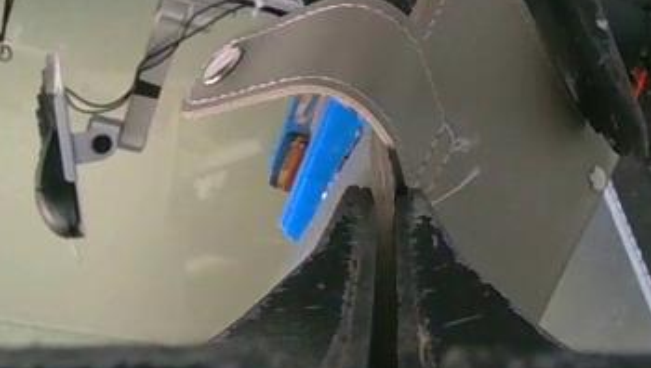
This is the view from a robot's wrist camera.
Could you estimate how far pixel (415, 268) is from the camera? I'd say 9.9 cm.
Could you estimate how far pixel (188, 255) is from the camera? I'd say 159.0 cm.
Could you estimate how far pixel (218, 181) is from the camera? I'd say 149.5 cm.
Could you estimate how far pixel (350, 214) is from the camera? I'd say 12.1 cm.
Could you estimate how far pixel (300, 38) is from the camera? I'd say 13.3 cm.
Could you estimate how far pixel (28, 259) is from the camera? I'd say 153.5 cm.
